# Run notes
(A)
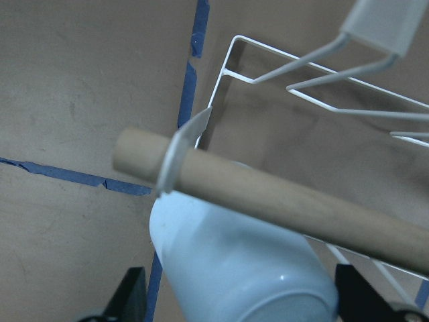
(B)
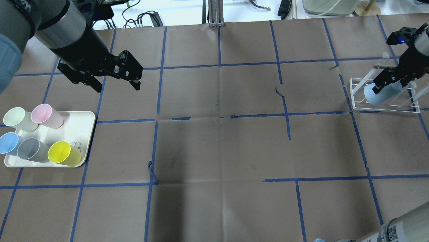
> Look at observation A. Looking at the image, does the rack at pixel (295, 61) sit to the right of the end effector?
Yes.
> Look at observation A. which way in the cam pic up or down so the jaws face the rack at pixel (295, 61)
Up.
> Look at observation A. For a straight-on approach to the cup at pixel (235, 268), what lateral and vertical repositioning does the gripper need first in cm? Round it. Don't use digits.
Left zero centimetres / up two centimetres.
